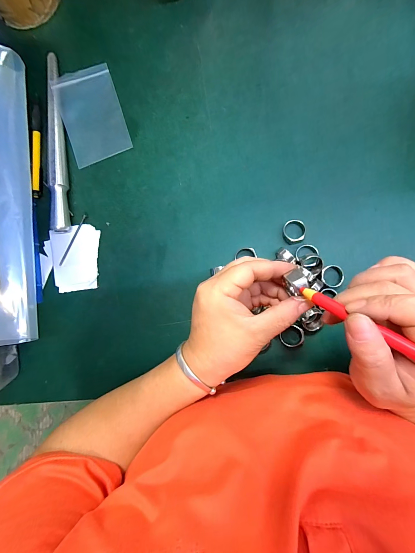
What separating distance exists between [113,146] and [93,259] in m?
0.15

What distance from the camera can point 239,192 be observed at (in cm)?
33.0

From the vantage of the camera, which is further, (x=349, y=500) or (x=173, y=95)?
(x=173, y=95)

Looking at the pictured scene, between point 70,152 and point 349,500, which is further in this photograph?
point 70,152

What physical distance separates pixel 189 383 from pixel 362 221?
263mm

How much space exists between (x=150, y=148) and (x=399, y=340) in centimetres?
33.6

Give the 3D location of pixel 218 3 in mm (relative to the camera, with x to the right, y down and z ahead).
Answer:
(14, -351, 340)

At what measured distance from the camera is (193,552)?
130mm

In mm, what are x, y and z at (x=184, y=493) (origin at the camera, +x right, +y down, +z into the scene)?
(-14, 131, 159)

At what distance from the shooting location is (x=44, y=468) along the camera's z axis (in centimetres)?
19.8

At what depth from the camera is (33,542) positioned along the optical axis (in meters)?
0.14

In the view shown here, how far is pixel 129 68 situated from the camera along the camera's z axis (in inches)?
13.90

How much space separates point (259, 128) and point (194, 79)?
4.27 inches

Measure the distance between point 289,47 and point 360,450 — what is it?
0.43 m

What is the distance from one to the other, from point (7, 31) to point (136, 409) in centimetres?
53.9

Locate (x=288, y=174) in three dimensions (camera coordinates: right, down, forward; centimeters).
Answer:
(9.8, -12.4, 32.1)

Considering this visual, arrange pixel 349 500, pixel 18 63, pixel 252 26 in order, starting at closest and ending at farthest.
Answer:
pixel 349 500 < pixel 18 63 < pixel 252 26

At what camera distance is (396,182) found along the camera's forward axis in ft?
0.99

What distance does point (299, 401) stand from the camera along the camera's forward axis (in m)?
0.22

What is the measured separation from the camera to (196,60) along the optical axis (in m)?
0.34

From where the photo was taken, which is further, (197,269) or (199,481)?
(197,269)

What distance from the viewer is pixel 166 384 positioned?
220 mm

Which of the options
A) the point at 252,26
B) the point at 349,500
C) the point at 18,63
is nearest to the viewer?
the point at 349,500
